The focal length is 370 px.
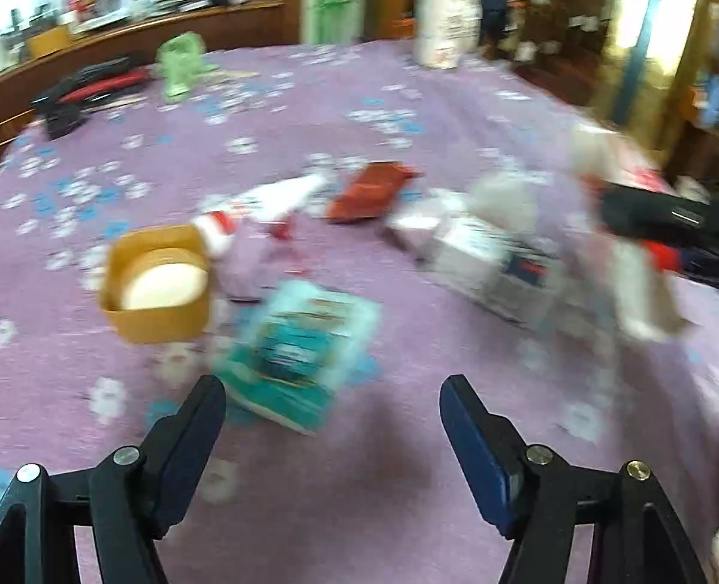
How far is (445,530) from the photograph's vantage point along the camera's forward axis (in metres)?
0.136

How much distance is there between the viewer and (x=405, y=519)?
0.454 ft

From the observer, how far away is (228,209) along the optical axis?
21.2 cm

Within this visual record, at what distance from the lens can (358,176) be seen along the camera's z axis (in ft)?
0.836

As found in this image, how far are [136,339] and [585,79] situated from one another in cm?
321.9

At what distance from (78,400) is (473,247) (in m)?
0.237

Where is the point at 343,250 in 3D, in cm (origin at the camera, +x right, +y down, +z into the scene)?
(-1.1, -2.7, 23.9)

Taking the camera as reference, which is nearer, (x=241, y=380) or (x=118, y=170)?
(x=241, y=380)

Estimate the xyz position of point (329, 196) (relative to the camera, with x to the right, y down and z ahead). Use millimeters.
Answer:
(-22, -74, 277)

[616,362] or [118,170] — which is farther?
[118,170]

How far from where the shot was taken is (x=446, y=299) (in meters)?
0.222

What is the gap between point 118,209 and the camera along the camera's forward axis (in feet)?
0.808

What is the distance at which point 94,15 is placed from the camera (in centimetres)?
47.5

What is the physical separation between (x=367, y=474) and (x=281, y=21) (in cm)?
88.3

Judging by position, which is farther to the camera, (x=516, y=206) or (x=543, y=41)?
(x=543, y=41)

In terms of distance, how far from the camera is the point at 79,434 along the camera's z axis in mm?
137

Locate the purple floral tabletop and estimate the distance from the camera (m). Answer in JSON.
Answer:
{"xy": [276, 544], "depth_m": 0.126}

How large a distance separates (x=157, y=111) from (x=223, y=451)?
420mm
